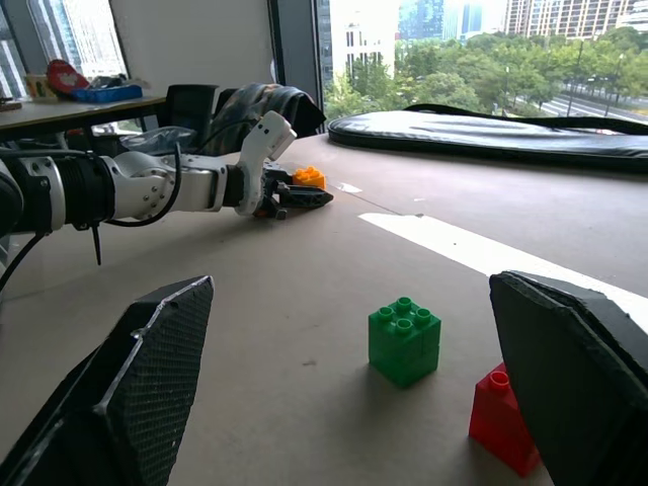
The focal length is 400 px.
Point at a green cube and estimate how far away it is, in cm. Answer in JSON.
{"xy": [404, 344], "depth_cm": 23.3}
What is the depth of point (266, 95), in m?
1.101
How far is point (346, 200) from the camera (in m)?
0.535
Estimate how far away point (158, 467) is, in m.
0.069
